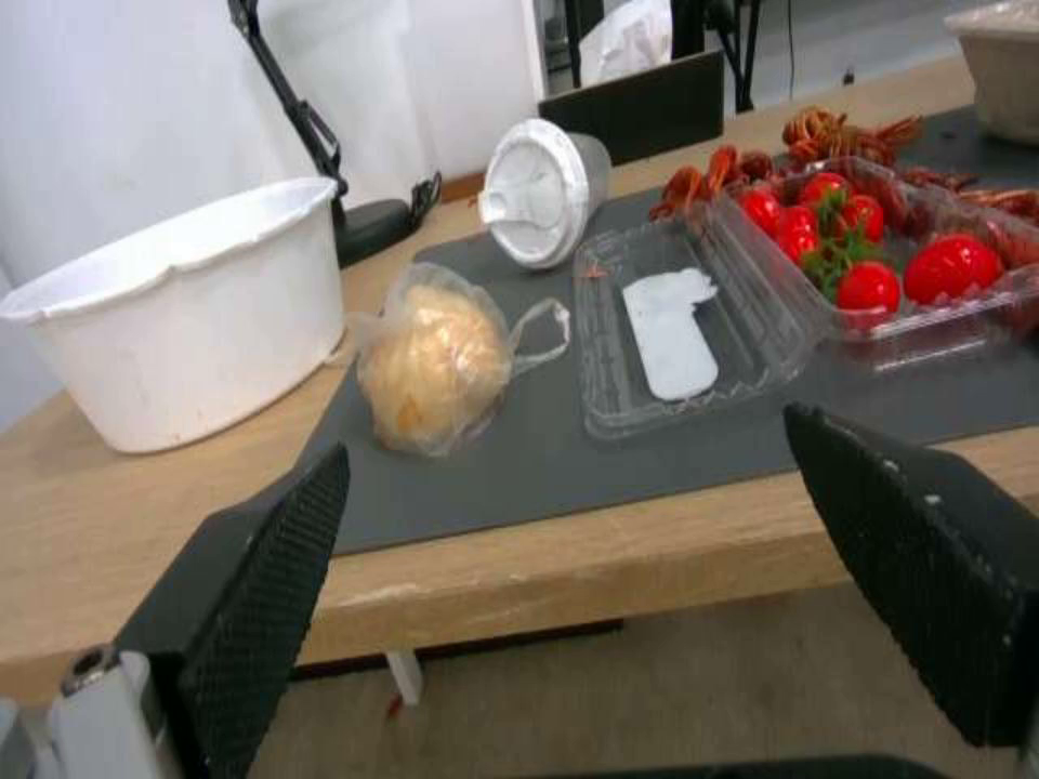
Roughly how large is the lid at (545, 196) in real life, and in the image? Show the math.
Actual span ≈ 8.7 cm
Opposite edges: (486, 176), (586, 210)
Span in the image = sqrt((586 - 486)^2 + (210 - 176)^2) = 106 px
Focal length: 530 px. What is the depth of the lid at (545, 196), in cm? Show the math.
Depth = focal length * actual span / span in the image = 530 * 8.7 / 106 = 43.5 cm
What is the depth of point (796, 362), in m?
0.235
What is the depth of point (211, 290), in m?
0.331
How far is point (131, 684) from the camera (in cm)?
6.2
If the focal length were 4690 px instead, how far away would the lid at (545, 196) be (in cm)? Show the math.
Depth = focal length * actual span / span in the image = 4690 * 8.7 / 106 = 384.9 cm
